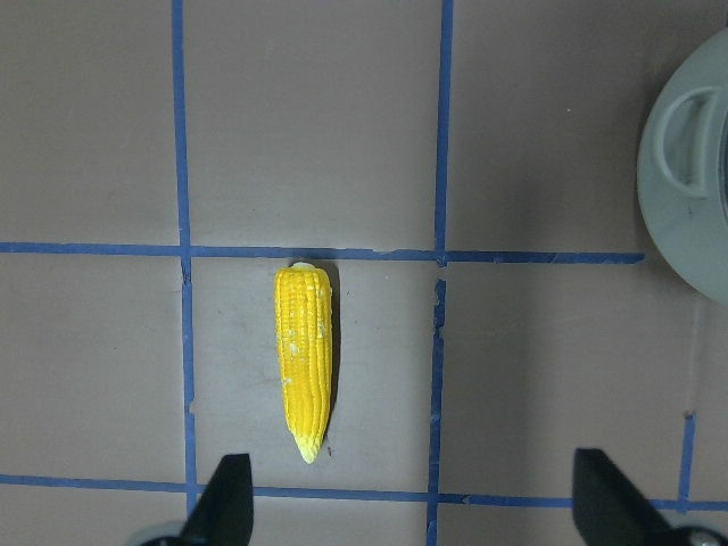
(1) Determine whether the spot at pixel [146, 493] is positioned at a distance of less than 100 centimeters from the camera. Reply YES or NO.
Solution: YES.
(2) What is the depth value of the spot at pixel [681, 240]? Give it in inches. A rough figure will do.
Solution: 16 inches from the camera.
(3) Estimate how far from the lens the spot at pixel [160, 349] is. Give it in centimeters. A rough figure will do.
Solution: The camera is 51 centimeters from the spot at pixel [160, 349].
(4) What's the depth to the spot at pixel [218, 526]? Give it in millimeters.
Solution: Somewhere near 116 millimeters.
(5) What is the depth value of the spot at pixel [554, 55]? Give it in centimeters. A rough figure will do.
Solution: Its depth is about 46 centimeters.
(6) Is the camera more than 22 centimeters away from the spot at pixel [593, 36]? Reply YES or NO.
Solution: YES.
